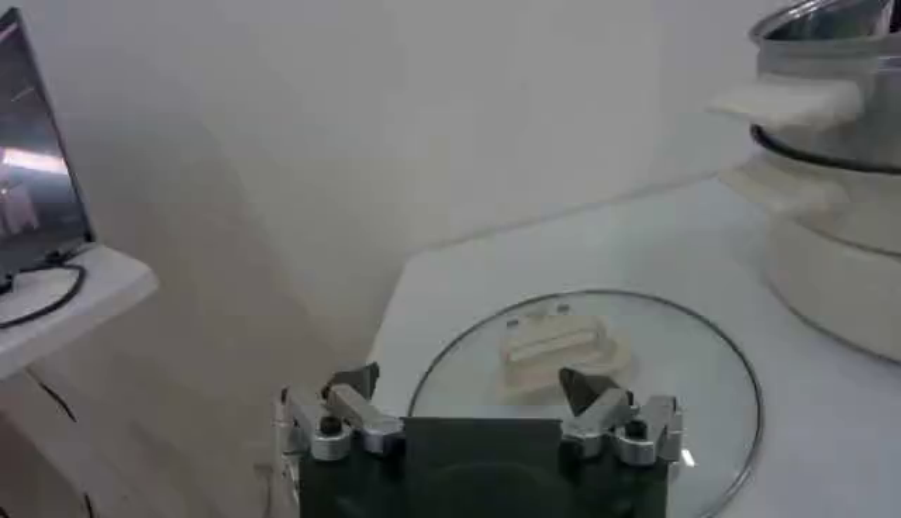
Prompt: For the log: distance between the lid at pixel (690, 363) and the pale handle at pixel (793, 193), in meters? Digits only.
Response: 0.152

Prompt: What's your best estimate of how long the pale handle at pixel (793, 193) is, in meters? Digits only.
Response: 0.085

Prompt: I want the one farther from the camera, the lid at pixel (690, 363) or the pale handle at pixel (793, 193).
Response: lid

